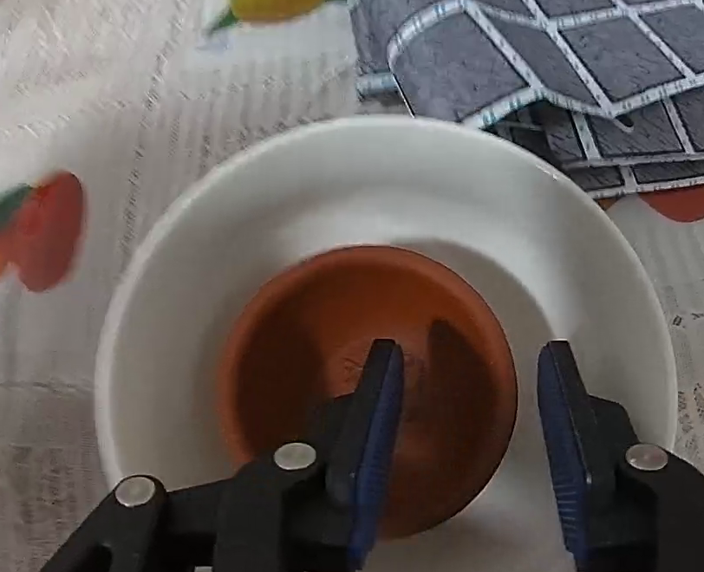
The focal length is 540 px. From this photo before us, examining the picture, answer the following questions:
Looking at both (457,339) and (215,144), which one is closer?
(457,339)

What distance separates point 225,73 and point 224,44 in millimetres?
19

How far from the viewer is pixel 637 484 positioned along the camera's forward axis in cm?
6.9

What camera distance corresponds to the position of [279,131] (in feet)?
0.646

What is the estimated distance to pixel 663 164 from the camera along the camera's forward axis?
15.7 centimetres

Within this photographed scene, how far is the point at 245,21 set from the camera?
22.4 centimetres

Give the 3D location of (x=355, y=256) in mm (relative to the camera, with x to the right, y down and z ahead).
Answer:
(1, -7, 130)

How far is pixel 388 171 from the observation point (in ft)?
0.414

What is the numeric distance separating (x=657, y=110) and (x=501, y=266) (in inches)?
3.64

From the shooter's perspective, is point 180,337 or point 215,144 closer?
point 180,337

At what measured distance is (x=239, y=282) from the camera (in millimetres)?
133

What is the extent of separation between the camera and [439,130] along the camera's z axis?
0.119m

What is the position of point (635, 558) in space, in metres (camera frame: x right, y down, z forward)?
(0.039, 0.042, 0.063)

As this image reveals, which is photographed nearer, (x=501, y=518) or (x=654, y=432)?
(x=654, y=432)

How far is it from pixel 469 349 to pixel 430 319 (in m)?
0.012

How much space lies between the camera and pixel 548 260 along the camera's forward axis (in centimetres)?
11.8

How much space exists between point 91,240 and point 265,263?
0.326 feet

